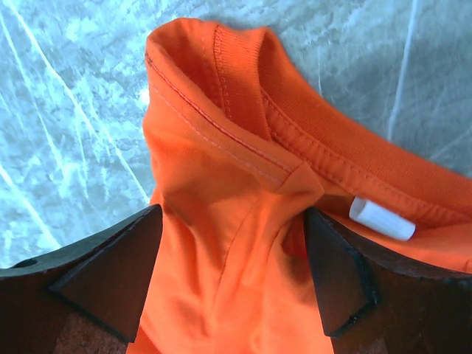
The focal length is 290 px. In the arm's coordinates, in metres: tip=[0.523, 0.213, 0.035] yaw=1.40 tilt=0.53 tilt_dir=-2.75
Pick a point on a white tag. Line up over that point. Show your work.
White tag: at (366, 213)
Where the gripper would land: (231, 211)
Offset right in the picture ≈ 0.062 m
Offset up in the picture ≈ 0.014 m
Picture right, in the arm's axes = (cos(yaw), sin(yaw)) = (cos(1.40), sin(1.40)) = (0.170, 0.985)
Picture up, in the arm's axes = (-sin(yaw), cos(yaw)) = (-0.985, 0.170)
Move = offset right × picture right + offset up × picture up = 0.062 × (0.170, 0.985) + 0.014 × (-0.985, 0.170) = (-0.003, 0.063) m
Goal = tip + move = (0.523, 0.213) + (-0.003, 0.063) = (0.520, 0.276) m
Length of the move = √((-0.003)² + 0.063²) = 0.063 m
Lined up before moving (within 0.02 m)? 0.063 ≥ 0.02, so no
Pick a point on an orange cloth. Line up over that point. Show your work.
Orange cloth: at (249, 149)
Where the gripper would land: (231, 211)
Offset right in the picture ≈ 0.013 m
Offset up in the picture ≈ 0.040 m
Picture right, in the arm's axes = (cos(yaw), sin(yaw)) = (cos(1.40), sin(1.40)) = (0.170, 0.985)
Picture up, in the arm's axes = (-sin(yaw), cos(yaw)) = (-0.985, 0.170)
Move = offset right × picture right + offset up × picture up = 0.013 × (0.170, 0.985) + 0.040 × (-0.985, 0.170) = (-0.037, 0.020) m
Goal = tip + move = (0.523, 0.213) + (-0.037, 0.020) = (0.486, 0.233) m
Length of the move = √((-0.037)² + 0.020²) = 0.042 m
Lined up before moving (within 0.02 m)? 0.042 ≥ 0.02, so no
